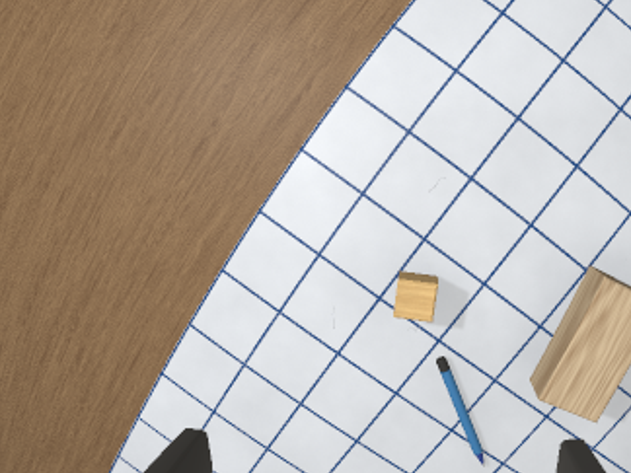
Between the block near (594, 345) and the pen near (460, 407), the one that lies farther from the camera is the pen.
From where the picture was taken, the cube near (415, 296) is about 372 mm away.
Comparing the point at (616, 400) with the point at (224, 178), the nearer to the camera is the point at (616, 400).
The point at (398, 180) lies at roughly 390 mm from the camera.
The depth of the point at (427, 71) is 374 mm.
The distance from the camera to the point at (408, 394) comes out to 413 mm.
As far as I can tell, the point at (355, 187) is 397 mm from the camera.
The pen near (460, 407) lies at a distance from the block near (594, 345) of about 116 mm.
